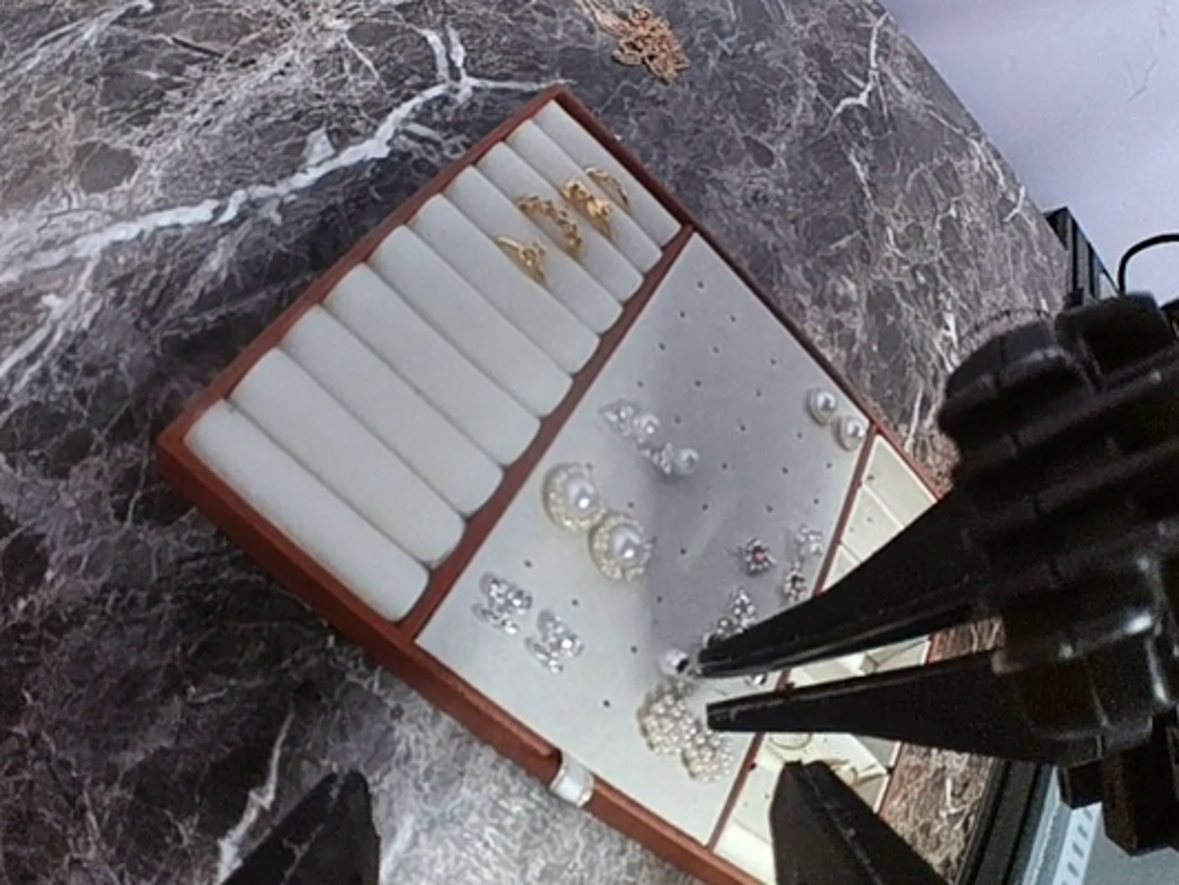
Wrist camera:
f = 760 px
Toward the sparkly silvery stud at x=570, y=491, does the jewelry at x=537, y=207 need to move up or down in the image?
Down
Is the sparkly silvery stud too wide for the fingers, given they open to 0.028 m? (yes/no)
No
